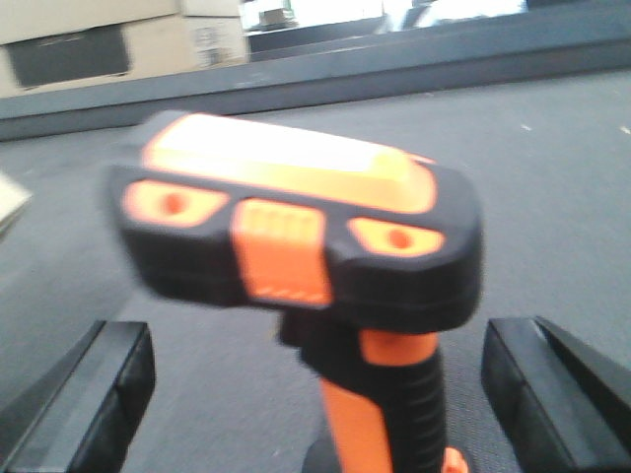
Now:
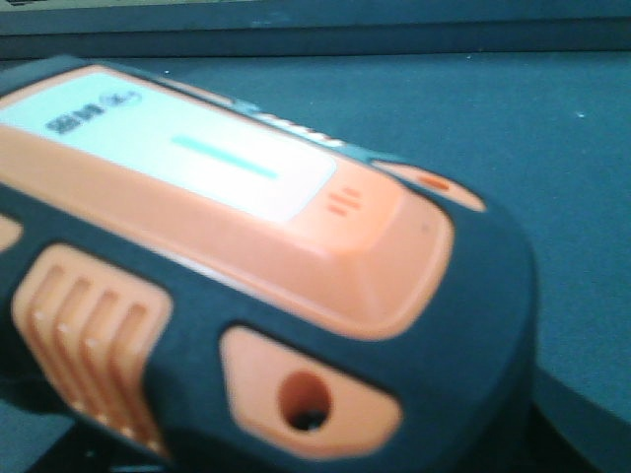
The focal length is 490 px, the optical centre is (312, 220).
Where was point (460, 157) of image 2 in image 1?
hidden
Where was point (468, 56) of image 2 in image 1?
[428, 94]
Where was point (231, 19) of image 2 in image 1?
[217, 83]
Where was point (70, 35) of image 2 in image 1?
[76, 111]
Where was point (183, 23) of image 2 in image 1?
[176, 90]
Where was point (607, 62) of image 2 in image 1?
[549, 86]
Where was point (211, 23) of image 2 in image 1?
[200, 88]
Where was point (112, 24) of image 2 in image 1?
[113, 97]
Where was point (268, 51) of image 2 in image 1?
[253, 107]
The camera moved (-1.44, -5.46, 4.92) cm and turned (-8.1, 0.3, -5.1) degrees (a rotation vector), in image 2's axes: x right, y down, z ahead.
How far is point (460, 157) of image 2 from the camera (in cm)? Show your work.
Match in image 1: hidden, so can't triangulate
Estimated depth: about 44.6 cm
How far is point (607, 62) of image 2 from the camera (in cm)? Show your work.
Match in image 1: (549, 86)
Lens distortion: small
With the camera's turn undone = (549, 86) rotated by (8.1, -0.3, 5.1) degrees = (572, 32)
Shift in x = 572 - 607 = -35 px
Pixels from centre = 572 - 312 = 260 px
Depth = (focal length * move right - pixels from centre * move ahead) / shift = (490 * (-1.44) - 260 * 4.92) / (-35) = (-705.6 - 1279.2) / (-35) = -1984.8 / (-35) = 56.7 cm
